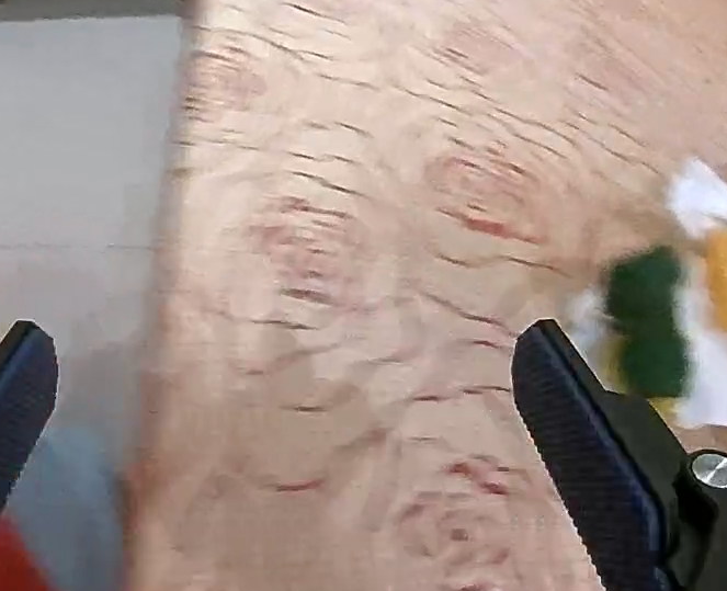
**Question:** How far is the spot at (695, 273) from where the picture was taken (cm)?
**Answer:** 25.0 centimetres

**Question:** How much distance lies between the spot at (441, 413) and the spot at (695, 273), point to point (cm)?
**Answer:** 11.5 centimetres

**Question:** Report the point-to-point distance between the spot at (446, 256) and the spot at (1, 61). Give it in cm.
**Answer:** 112.9 centimetres

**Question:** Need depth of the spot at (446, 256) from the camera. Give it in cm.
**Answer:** 30.1 centimetres

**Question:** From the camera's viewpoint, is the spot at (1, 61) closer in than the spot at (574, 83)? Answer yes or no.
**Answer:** No

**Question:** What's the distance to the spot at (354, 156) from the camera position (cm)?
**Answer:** 34.1 centimetres

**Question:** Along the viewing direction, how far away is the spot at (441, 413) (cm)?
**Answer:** 24.7 centimetres

